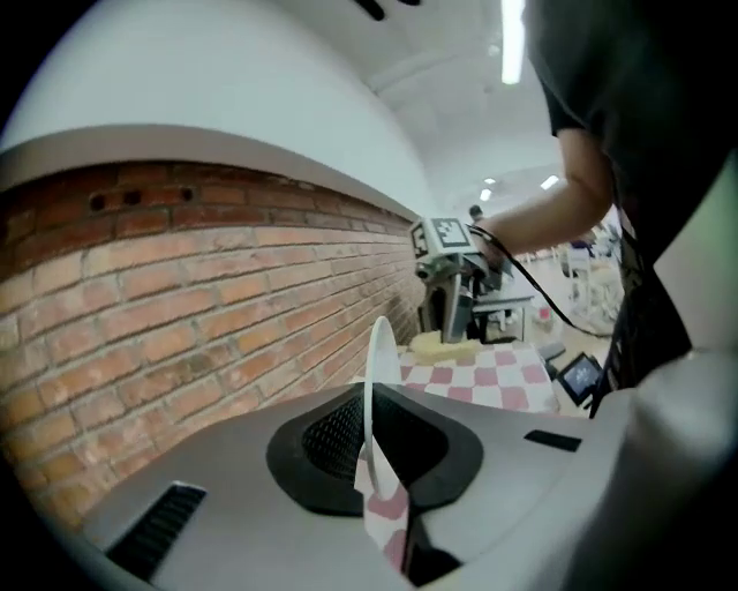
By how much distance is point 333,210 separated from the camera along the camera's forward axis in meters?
0.631

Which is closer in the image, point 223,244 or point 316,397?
point 316,397

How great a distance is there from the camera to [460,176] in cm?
225.4

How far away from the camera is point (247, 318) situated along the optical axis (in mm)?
338

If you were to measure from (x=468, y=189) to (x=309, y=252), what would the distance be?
2996mm

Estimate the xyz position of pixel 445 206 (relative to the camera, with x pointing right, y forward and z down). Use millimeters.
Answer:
(1282, 2496, -1446)

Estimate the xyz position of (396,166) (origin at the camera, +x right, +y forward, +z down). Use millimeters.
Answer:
(200, 1007, -865)

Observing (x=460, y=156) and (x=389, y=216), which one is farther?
(x=460, y=156)

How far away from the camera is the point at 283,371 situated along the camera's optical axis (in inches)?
15.19

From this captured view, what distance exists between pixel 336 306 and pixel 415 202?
3.644ft

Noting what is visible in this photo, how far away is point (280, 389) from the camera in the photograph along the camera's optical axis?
0.370 metres

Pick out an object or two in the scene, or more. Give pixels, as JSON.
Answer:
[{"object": "plate", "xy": [378, 376]}]

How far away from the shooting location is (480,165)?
2.067m

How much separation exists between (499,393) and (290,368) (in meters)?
0.529

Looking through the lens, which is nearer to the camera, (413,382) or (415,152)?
(413,382)

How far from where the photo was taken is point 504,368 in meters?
0.403

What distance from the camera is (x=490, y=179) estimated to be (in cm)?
211.8

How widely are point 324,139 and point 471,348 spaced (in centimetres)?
64.9
